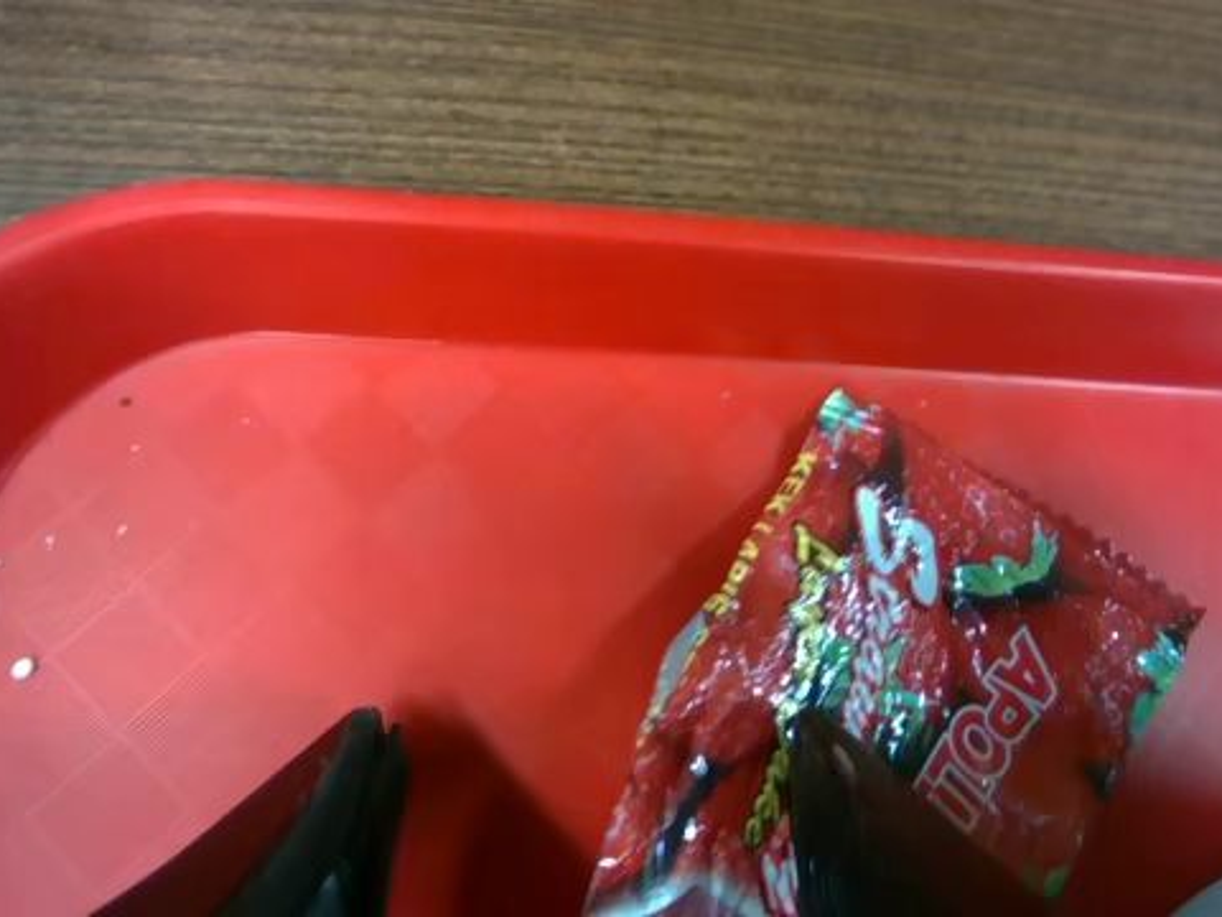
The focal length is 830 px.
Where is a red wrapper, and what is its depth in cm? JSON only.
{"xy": [927, 612], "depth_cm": 10.0}
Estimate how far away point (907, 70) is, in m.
0.14
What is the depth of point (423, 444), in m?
0.11
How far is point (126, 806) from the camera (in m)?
0.10
